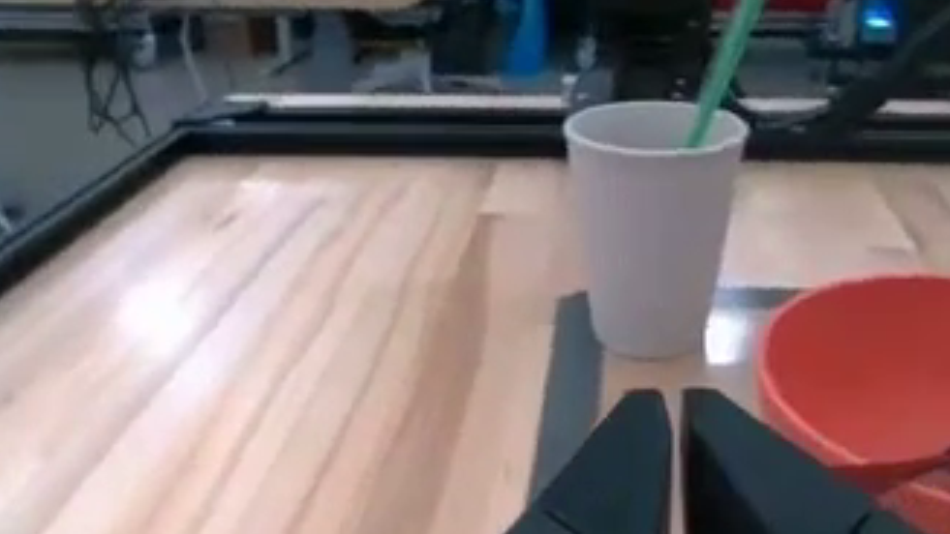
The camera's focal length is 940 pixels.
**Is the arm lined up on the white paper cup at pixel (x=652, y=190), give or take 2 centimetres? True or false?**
False

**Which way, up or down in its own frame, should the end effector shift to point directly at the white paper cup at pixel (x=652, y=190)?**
down

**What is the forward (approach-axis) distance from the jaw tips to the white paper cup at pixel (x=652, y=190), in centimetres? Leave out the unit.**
30.3

